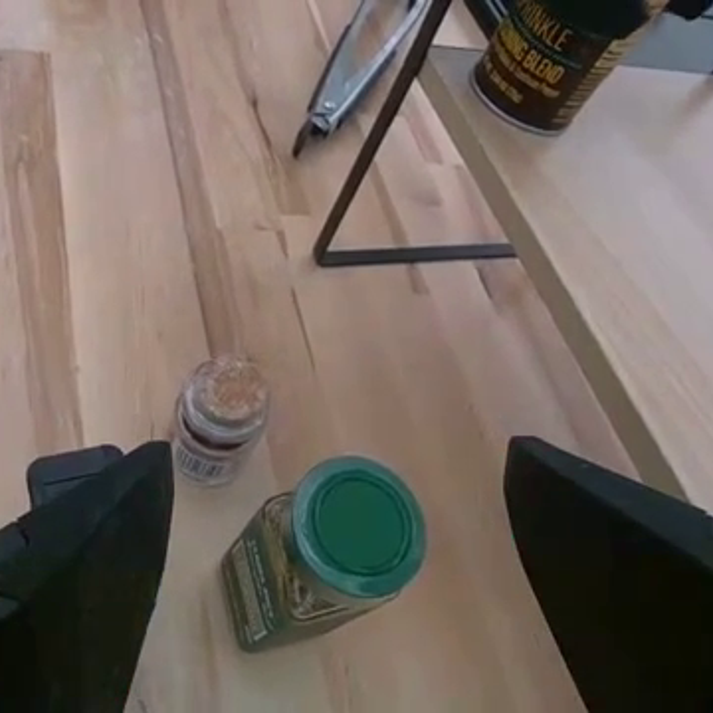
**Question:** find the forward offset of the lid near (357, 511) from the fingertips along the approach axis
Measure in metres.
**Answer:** Around 0.075 metres.

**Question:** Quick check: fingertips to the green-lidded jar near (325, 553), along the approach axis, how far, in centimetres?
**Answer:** Around 6.2 centimetres.

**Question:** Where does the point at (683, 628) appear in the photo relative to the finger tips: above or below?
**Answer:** Below.

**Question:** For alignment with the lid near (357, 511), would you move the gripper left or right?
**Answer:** Right.

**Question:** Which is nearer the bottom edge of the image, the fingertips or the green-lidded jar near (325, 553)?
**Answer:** The green-lidded jar near (325, 553).

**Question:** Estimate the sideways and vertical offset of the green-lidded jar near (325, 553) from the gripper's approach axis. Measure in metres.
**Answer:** Right by 0.001 metres, down by 0.064 metres.

